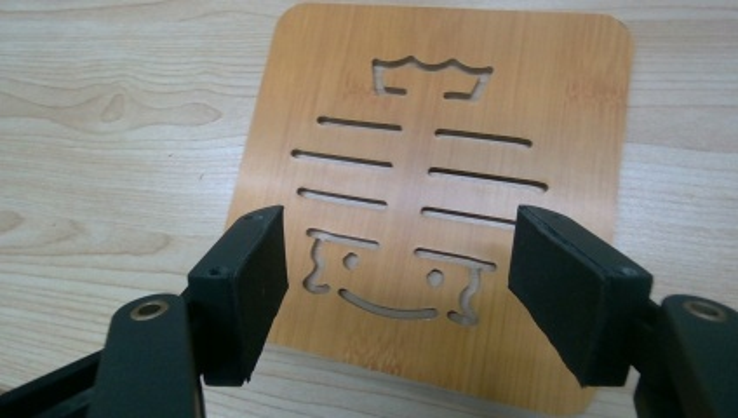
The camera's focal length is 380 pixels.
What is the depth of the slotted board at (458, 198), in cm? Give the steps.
Actual size ≈ 14.2 cm
Endpoints: (241, 170), (614, 219)
Size in the image = √((614 − 241)² + (219 − 170)²) = 376 px
Distance from the camera = focal length × actual size ÷ size in the image = 380 × 14.2 ÷ 376 = 14.4 cm
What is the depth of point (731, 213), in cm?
12.0
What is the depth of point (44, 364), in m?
0.164
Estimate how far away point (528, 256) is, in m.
0.090
